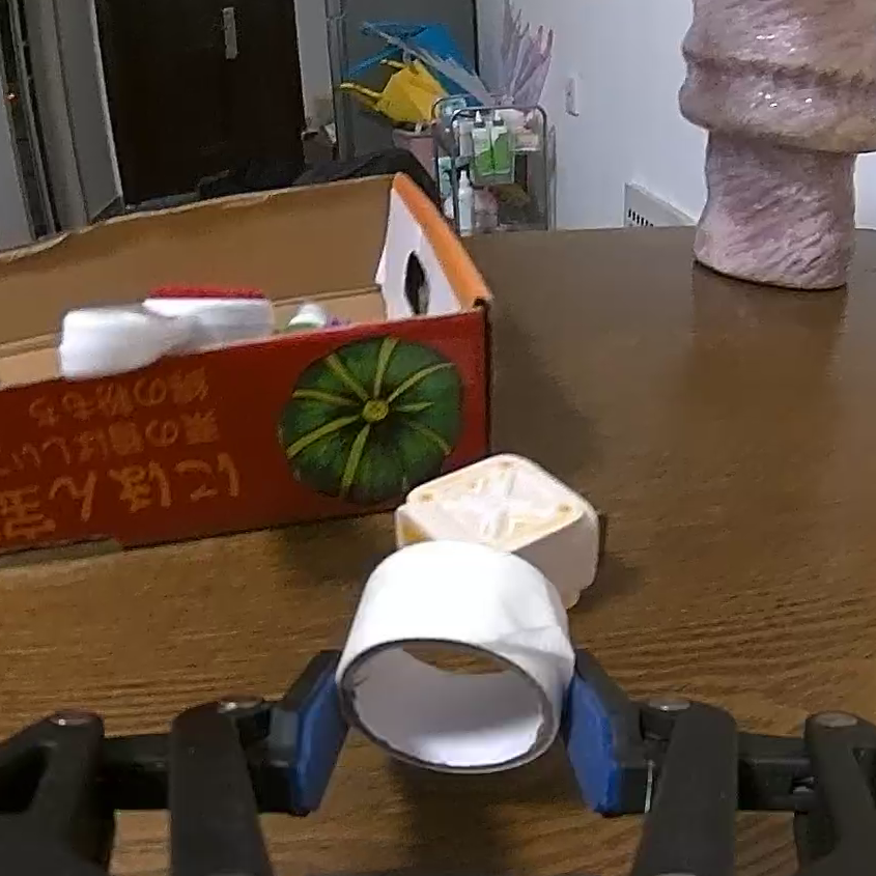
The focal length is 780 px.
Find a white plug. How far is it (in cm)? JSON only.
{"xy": [506, 517], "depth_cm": 20.5}
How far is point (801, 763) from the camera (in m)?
0.09
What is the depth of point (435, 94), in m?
2.26
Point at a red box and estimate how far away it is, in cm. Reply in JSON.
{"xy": [90, 495], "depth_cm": 23.5}
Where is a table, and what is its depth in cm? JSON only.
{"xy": [815, 526], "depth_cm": 24.7}
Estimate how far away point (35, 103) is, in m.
3.11
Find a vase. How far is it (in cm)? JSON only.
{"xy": [784, 102], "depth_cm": 36.6}
